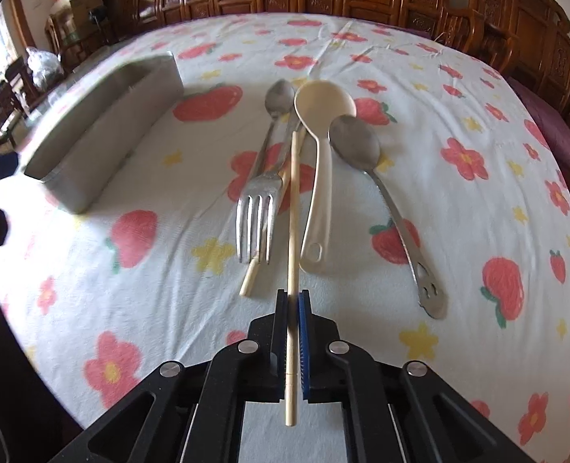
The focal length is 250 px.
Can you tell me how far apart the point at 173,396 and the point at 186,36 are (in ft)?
2.17

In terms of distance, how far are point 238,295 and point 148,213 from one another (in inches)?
3.87

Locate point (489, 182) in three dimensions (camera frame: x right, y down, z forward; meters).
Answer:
(0.189, -0.048, 0.171)

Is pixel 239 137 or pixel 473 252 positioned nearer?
pixel 473 252

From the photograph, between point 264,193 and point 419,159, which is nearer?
point 264,193

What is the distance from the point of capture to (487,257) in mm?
138

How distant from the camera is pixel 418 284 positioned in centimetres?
13.3

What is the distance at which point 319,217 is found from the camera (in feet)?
0.47

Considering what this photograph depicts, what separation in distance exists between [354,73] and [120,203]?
29.8cm

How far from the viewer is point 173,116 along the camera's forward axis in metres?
0.23

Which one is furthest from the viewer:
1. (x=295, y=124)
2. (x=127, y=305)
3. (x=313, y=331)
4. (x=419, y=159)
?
(x=295, y=124)

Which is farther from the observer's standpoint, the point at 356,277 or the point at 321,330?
the point at 356,277

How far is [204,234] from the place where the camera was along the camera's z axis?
6.23 inches

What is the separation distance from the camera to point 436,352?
0.370 feet

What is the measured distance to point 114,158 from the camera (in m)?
0.19

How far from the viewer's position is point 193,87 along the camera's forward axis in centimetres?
26.3

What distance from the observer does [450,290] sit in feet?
0.43

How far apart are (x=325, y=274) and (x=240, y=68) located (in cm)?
29.2

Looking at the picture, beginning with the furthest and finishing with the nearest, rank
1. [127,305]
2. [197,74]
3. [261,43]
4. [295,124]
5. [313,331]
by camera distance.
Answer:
1. [261,43]
2. [197,74]
3. [295,124]
4. [127,305]
5. [313,331]

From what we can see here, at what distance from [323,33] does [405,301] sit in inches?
18.72

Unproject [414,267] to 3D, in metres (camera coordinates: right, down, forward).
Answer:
(0.079, 0.022, 0.138)

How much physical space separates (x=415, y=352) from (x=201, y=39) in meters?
0.60

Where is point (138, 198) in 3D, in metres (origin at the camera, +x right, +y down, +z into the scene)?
(-0.120, -0.028, 0.178)
